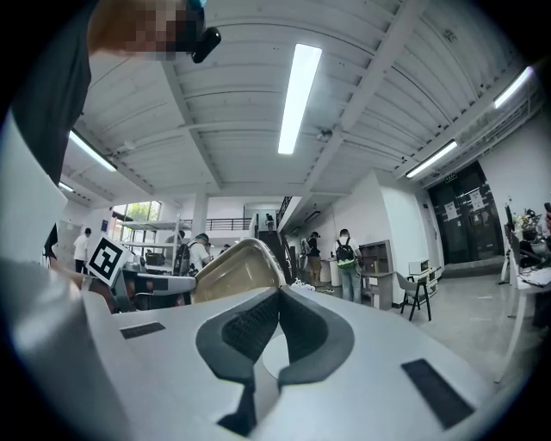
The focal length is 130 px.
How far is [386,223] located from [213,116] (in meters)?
3.671

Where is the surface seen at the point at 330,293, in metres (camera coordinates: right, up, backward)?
(1.379, -1.816, -2.967)

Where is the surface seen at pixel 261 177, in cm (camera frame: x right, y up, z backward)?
(-36.5, 109.9, -302.7)

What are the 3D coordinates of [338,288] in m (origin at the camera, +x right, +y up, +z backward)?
(1.825, -1.921, -3.368)

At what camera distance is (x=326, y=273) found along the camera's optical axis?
4404mm

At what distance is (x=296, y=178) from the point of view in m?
3.150

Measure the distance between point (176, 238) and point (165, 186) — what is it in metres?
1.942

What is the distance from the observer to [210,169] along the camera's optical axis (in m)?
2.396

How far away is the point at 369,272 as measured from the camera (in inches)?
96.67

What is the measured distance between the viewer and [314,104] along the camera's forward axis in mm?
1385

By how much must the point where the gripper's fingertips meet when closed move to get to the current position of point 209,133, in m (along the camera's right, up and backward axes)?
(-1.077, 1.494, -1.632)

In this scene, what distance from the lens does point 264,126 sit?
1728 millimetres

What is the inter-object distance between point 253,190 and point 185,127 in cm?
205.2

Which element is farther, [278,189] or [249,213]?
[249,213]

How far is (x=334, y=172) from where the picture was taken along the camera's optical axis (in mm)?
2906

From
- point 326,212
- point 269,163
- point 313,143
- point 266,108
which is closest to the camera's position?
point 266,108

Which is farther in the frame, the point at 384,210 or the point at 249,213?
the point at 249,213

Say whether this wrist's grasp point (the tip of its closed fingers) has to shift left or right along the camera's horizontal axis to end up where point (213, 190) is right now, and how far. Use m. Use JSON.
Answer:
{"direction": "left", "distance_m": 1.571}

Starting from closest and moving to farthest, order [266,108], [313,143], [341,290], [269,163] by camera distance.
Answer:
[266,108], [313,143], [269,163], [341,290]

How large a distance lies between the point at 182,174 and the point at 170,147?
34.46 inches

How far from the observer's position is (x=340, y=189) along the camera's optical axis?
11.645 ft

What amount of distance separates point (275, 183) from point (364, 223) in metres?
2.540

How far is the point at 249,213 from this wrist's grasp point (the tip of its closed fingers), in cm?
560.4

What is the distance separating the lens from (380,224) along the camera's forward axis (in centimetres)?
245.5

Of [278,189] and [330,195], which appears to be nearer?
[278,189]

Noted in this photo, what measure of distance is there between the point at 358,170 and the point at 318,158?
1235mm

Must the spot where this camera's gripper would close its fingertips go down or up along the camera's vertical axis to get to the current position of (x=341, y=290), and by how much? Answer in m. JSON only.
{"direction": "down", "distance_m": 1.799}
